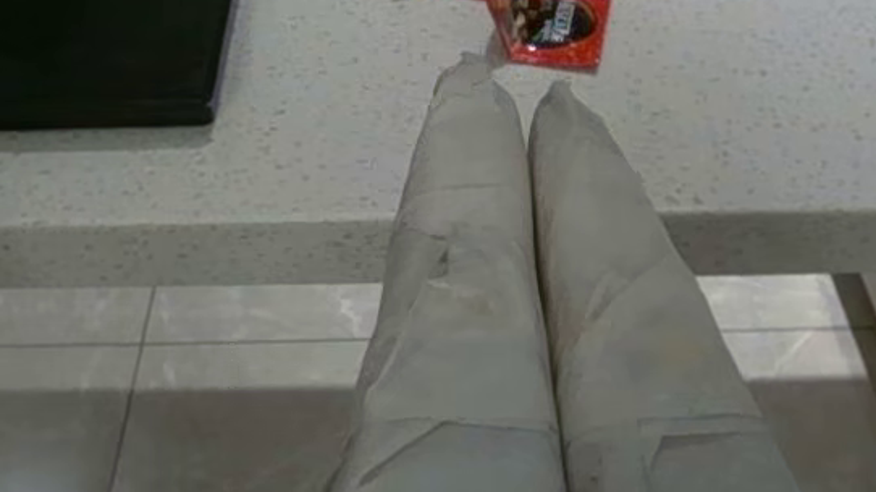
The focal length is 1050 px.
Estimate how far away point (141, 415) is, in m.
1.403
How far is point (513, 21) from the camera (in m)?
0.479
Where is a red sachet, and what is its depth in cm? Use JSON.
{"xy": [548, 15], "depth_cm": 48.6}
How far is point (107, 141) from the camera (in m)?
0.431
